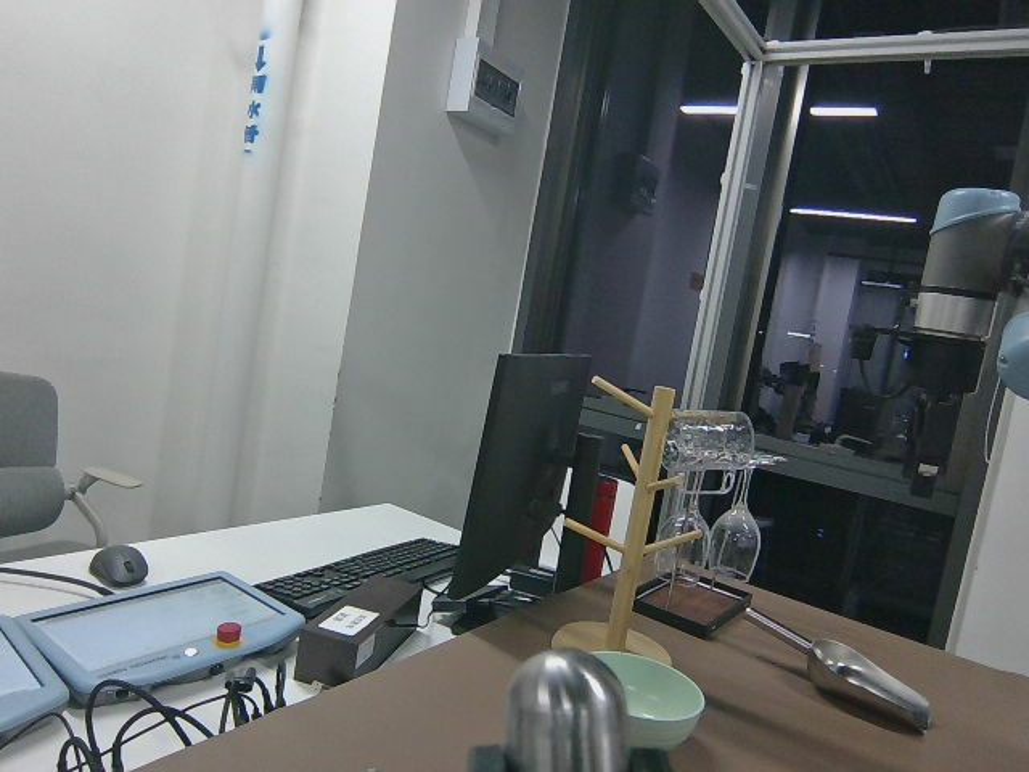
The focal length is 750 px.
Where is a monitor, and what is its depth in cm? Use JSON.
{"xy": [526, 449], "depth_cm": 108.1}
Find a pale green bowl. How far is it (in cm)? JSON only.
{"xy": [663, 698], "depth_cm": 76.8}
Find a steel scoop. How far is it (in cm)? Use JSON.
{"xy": [841, 671], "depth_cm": 91.4}
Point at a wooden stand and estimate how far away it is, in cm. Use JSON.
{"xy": [595, 636], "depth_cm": 95.7}
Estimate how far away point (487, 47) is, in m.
2.691
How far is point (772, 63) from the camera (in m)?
1.331
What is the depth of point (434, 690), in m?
0.768
